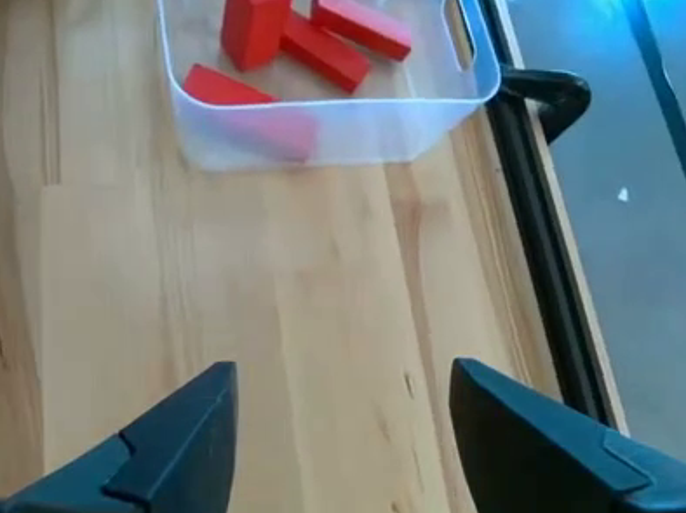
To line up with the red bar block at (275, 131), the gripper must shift left.
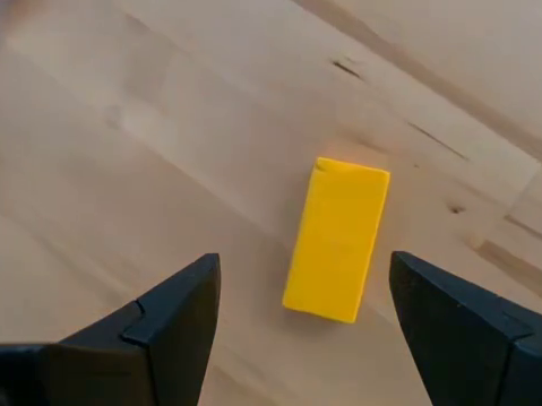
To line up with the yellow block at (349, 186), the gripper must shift right.
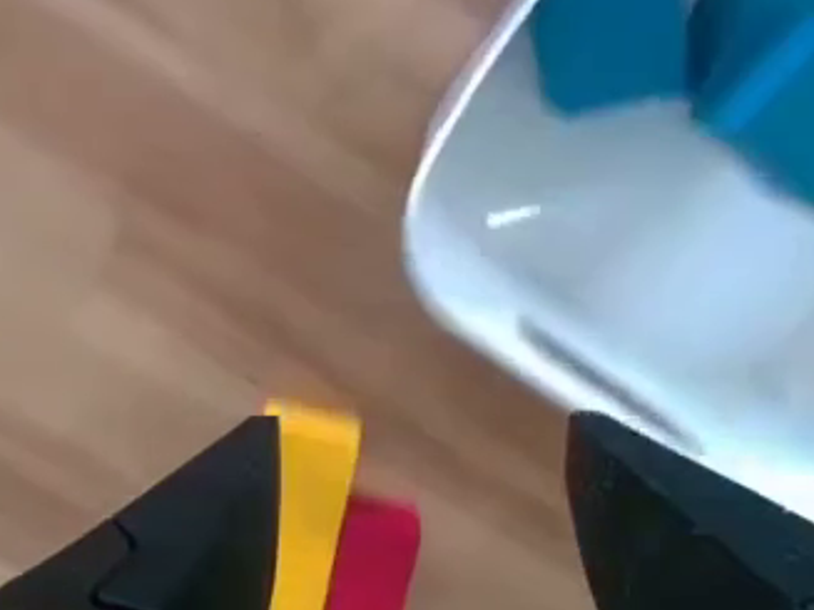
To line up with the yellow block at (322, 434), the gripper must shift left.
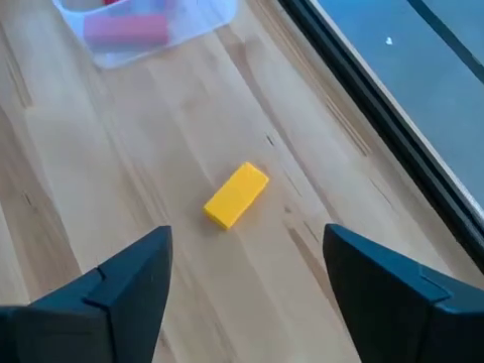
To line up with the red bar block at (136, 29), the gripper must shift left.
